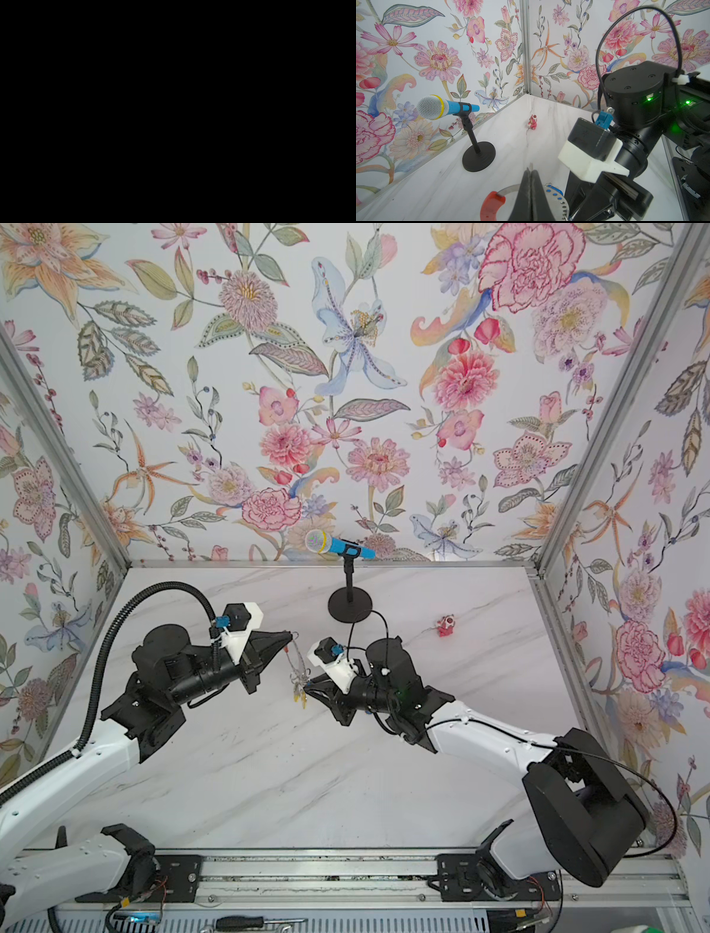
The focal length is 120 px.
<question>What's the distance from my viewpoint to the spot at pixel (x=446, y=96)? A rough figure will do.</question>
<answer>0.51 m</answer>
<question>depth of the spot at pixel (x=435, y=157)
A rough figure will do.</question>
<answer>0.47 m</answer>
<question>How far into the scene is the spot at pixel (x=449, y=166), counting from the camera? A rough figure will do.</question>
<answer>0.43 m</answer>
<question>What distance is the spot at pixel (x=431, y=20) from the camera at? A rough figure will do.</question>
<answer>0.41 m</answer>
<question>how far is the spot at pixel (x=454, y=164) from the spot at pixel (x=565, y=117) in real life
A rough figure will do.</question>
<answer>0.51 m</answer>
